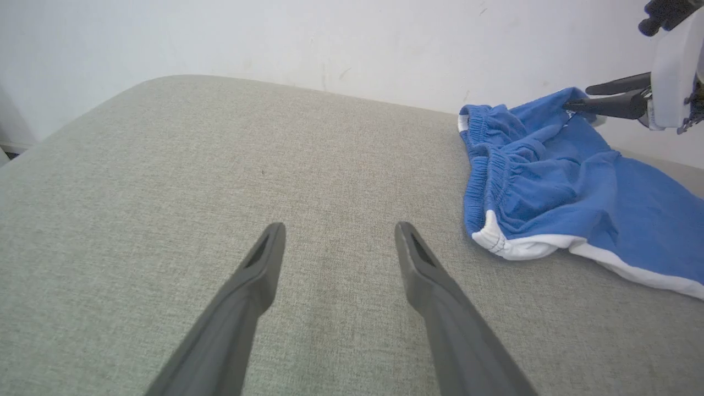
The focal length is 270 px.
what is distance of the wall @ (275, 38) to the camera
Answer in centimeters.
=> Approximately 46.6 centimeters
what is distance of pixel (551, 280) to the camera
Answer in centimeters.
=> Approximately 17.7 centimeters
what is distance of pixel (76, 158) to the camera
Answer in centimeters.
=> Approximately 22.7 centimeters
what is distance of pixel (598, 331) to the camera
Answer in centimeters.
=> Approximately 15.7 centimeters
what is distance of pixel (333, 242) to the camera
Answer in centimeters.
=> Approximately 17.9 centimeters
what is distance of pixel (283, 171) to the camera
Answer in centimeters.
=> Approximately 22.5 centimeters
